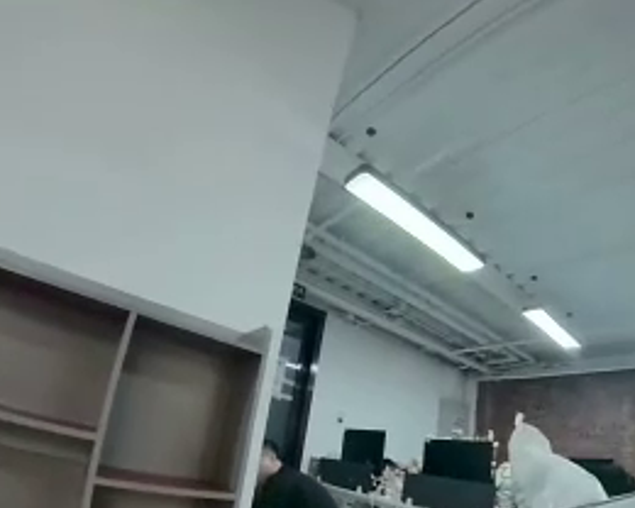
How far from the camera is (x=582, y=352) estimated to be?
14.090 feet

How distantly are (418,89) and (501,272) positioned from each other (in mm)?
2094

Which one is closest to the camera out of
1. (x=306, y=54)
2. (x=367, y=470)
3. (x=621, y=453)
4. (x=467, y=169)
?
(x=306, y=54)

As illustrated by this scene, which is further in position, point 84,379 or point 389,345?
point 389,345

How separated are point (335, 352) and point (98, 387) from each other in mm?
3766

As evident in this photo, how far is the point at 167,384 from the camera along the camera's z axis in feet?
2.248

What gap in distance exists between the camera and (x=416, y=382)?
473.4 cm

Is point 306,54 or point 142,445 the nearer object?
point 142,445

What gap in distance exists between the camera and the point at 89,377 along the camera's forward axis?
1.999 ft

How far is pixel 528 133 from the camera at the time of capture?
199.6 centimetres

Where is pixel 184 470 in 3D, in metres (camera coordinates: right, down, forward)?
(-0.279, 0.427, 0.636)

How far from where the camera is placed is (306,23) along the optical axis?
1.399 meters

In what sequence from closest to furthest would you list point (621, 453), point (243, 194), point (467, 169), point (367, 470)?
point (243, 194) < point (467, 169) < point (367, 470) < point (621, 453)

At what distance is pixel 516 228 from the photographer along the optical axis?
8.952 feet

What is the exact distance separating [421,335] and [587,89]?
139.93 inches

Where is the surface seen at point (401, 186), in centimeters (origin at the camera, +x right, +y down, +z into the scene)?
(59.6, -49.2, 263.9)

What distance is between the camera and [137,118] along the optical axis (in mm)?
839

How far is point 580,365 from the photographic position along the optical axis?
4.274m

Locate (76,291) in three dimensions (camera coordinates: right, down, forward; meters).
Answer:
(-0.396, 0.047, 0.548)

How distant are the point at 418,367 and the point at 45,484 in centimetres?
491.4

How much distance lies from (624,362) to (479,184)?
145.81 inches

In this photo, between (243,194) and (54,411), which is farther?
(243,194)

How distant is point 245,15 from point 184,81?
1.438 feet
